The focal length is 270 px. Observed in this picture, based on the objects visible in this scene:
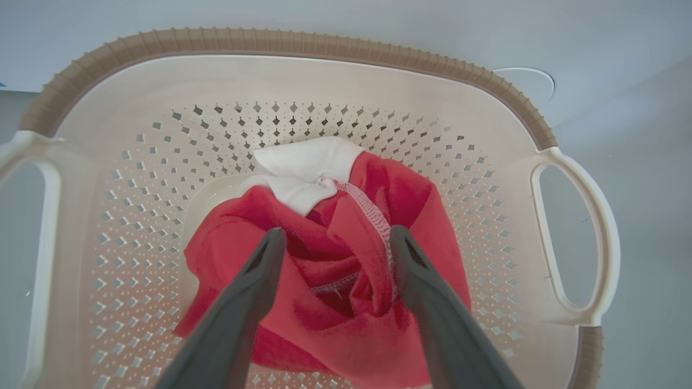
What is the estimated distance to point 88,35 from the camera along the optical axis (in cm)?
17.0

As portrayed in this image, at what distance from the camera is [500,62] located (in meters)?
0.218

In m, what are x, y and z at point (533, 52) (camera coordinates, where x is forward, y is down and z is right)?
(0.209, -0.129, 0.154)

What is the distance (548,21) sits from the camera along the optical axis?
0.587 feet

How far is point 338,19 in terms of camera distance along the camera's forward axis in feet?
0.570

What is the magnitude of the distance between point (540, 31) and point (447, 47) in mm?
67

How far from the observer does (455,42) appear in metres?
0.197

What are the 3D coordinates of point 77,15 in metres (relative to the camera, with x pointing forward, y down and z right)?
(0.154, -0.124, -0.172)

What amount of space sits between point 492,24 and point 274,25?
0.501 ft

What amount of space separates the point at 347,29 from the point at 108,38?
16.7 centimetres

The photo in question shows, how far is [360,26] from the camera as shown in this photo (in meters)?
0.180

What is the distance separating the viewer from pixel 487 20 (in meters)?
0.179

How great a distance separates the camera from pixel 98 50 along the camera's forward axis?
0.142m
